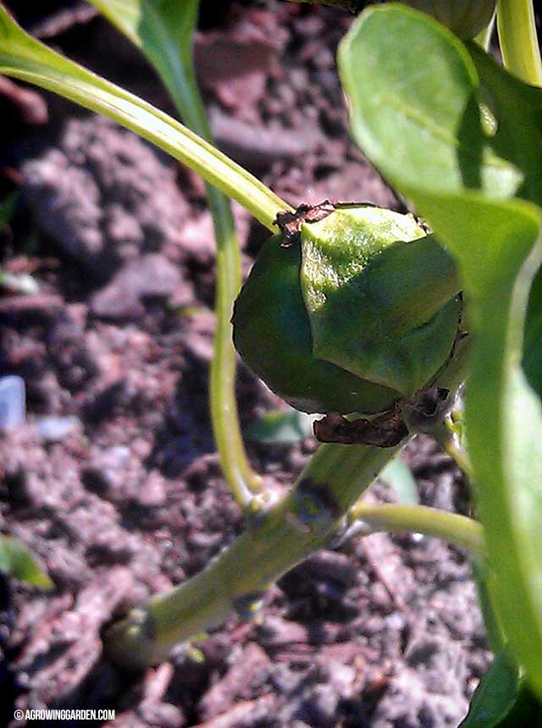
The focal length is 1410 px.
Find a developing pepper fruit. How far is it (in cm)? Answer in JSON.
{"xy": [347, 309], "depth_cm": 14.1}
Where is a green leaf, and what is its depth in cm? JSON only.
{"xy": [280, 427], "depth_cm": 24.8}
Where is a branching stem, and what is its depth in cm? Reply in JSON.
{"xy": [422, 522], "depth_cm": 17.7}
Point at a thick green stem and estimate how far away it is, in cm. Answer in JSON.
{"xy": [253, 557], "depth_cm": 18.5}
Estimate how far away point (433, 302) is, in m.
0.140
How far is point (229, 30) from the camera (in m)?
0.310
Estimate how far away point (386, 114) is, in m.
0.120
